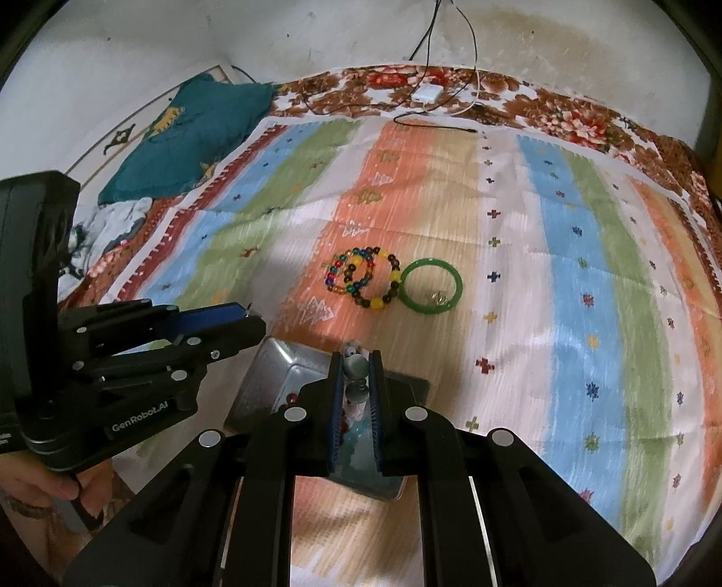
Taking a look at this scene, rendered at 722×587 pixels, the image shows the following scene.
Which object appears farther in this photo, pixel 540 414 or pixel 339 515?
pixel 540 414

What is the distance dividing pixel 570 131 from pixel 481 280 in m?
0.66

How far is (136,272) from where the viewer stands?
40.2 centimetres

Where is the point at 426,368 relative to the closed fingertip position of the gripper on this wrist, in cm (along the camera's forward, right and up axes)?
(13.0, 6.4, -3.4)

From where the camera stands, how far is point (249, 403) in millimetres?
208

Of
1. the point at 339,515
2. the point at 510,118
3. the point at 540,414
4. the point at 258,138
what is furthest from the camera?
the point at 258,138

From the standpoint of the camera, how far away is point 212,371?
0.27 meters

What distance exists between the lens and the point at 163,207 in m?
0.52

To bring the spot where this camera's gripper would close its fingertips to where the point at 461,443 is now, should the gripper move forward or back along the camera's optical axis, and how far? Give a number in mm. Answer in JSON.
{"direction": "back", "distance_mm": 60}

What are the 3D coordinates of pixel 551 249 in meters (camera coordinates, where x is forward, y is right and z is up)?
(0.307, 0.259, 0.062)

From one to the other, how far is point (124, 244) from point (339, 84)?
2.709 feet

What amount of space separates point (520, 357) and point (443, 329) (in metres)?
0.09

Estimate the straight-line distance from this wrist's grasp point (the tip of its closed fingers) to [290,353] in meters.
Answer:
0.12

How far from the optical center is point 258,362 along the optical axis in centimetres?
21.7

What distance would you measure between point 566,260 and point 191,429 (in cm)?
50.0

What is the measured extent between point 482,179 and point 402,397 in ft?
1.48

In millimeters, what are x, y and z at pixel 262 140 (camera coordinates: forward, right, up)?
(635, -264, 421)

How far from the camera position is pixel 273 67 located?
822 mm

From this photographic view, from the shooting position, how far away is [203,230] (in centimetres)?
43.7

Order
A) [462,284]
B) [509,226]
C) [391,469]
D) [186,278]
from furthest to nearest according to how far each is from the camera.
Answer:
[186,278]
[509,226]
[462,284]
[391,469]

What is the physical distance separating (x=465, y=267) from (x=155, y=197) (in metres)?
0.73

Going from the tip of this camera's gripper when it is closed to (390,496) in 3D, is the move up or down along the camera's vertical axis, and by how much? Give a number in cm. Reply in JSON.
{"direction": "down", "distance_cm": 9.1}

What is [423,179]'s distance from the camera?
16.84 inches

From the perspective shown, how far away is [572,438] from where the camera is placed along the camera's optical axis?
18.4 cm

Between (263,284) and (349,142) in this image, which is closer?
(263,284)

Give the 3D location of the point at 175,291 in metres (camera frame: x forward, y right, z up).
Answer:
(0.362, -0.286, 0.006)

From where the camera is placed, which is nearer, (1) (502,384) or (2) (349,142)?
(1) (502,384)
